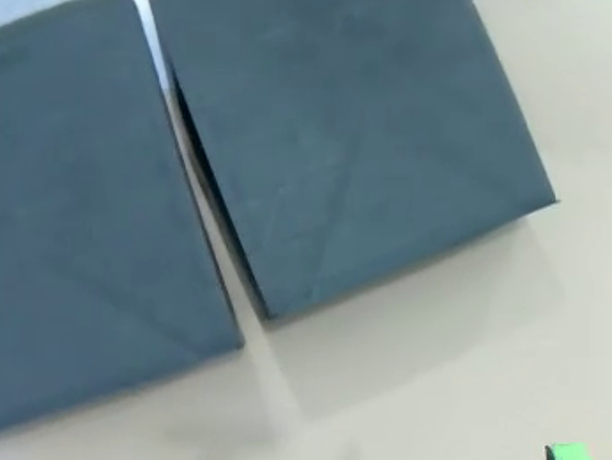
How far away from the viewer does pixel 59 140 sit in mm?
378

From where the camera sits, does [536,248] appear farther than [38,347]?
Yes

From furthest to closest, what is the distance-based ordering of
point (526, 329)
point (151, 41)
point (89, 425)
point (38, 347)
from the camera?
point (526, 329) → point (89, 425) → point (151, 41) → point (38, 347)

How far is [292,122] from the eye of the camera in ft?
1.323

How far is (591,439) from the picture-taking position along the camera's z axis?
42.1 centimetres

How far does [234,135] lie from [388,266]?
0.126 metres

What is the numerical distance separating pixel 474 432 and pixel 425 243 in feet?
0.462

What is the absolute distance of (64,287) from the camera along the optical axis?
368 mm

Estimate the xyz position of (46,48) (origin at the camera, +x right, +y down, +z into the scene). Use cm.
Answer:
(-16.8, -11.9, 38.4)

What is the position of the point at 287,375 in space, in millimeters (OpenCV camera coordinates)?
(-13, 100, 432)

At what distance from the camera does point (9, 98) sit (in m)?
0.377

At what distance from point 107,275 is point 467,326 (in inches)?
9.94

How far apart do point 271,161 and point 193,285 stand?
0.295 ft

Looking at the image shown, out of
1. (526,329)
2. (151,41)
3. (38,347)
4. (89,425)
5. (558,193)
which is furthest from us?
(558,193)

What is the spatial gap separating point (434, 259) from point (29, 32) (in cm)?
32.7

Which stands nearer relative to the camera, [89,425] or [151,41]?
[151,41]

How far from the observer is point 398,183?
0.408 meters

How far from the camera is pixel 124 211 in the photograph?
1.238 feet

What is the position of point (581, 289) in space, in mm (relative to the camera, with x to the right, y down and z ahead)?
(212, 43, 463)

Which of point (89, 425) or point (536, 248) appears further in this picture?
point (536, 248)

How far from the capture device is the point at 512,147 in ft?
1.384

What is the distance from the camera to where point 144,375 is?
36.7 centimetres

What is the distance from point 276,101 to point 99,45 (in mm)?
121
